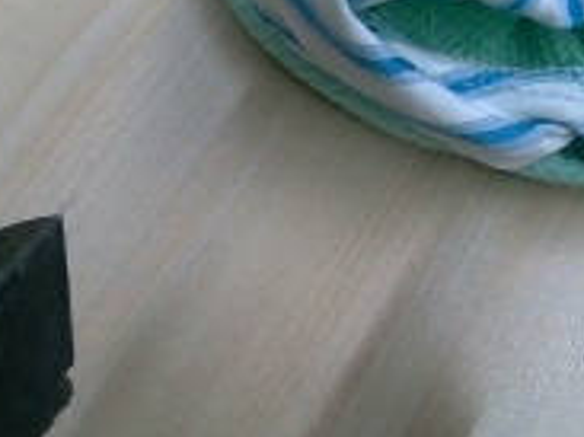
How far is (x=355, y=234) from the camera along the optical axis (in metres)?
0.132

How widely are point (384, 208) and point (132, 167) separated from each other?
0.161 feet

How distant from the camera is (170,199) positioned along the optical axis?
129 mm

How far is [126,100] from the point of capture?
135 mm

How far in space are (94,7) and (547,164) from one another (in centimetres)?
9.6

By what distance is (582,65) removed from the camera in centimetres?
13.7

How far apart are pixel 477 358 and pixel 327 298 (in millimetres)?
29

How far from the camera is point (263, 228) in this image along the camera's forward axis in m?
0.130

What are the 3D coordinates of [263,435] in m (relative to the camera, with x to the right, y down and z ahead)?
(-0.005, 0.037, 0.118)

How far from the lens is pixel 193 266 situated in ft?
0.412

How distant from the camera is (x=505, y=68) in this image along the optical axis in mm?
136

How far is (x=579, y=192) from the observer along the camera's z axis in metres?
0.141

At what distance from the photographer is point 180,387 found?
11.8cm

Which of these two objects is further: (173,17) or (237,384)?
(173,17)

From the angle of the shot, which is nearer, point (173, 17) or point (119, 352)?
point (119, 352)

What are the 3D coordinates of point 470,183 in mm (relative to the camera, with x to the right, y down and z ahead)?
(35, -7, 139)

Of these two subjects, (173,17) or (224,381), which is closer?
(224,381)

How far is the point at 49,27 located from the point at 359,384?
0.093 metres

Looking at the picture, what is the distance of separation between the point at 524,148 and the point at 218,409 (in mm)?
72

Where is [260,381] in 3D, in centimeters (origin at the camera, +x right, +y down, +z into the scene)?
(-0.6, 2.8, 12.1)
